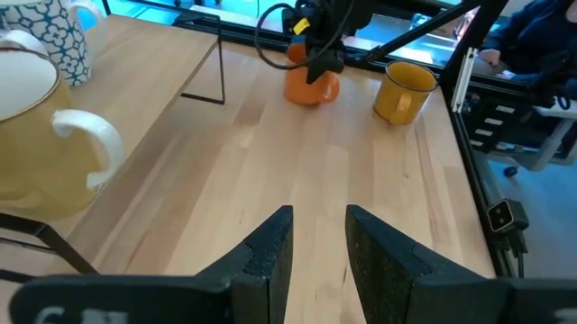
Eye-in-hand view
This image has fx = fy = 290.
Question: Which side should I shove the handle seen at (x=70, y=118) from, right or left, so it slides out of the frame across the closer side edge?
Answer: Right.

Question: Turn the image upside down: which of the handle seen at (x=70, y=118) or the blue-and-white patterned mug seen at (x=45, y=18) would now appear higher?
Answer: The handle.

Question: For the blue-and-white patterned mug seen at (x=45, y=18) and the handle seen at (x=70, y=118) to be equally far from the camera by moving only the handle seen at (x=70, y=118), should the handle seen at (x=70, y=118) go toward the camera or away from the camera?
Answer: Away from the camera.

